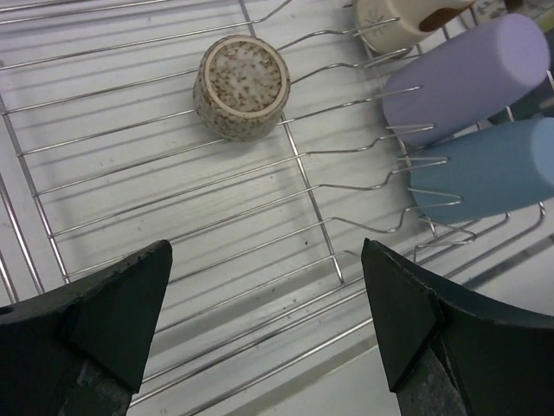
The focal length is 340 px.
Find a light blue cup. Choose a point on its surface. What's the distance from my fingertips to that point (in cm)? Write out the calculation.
Where the fingertips would meet: pixel (263, 266), depth: about 14.8 cm
Light blue cup: pixel (489, 168), depth: about 24.4 cm
Ahead = object depth - fingertip depth = 24.4 - 14.8 = 9.6 cm
Right of the fingertips: about 15.9 cm
Down from the fingertips: about -5.5 cm
Straight-line distance = sqrt(ahead^2 + right^2 + down^2) = sqrt(9.6^2 + 15.9^2 + (-5.5)^2) = 19.4 cm
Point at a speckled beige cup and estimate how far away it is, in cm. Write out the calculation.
Pixel: (243, 86)
Edges: (225, 138), (258, 39)
Size in pixels = sqrt((258 - 225)^2 + (138 - 39)^2) = 104 px
Real size: about 7.5 cm
Distance from the camera = focal length * real size / size in pixels = 340 * 7.5 / 104 = 24.5 cm
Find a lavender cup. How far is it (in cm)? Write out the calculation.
Pixel: (467, 77)
Edges: (445, 43), (488, 118)
Size in pixels = sqrt((488 - 445)^2 + (118 - 43)^2) = 86 px
Real size: about 6.6 cm
Distance from the camera = focal length * real size / size in pixels = 340 * 6.6 / 86 = 26.1 cm
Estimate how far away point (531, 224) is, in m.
0.40
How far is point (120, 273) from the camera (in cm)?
10.9
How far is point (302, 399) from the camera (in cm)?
29.6
